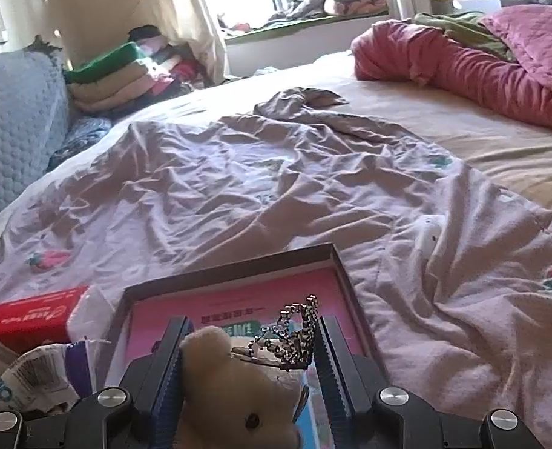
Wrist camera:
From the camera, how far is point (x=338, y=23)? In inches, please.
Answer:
It's 108.0 inches away.
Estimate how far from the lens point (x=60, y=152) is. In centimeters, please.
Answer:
Depth: 133.8 centimeters.
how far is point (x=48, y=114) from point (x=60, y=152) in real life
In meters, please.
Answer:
I'd say 0.228 meters.
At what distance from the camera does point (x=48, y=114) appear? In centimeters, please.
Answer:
138.0 centimeters.
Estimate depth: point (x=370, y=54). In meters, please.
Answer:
About 1.069 meters.
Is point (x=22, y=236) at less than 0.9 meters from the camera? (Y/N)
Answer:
Y
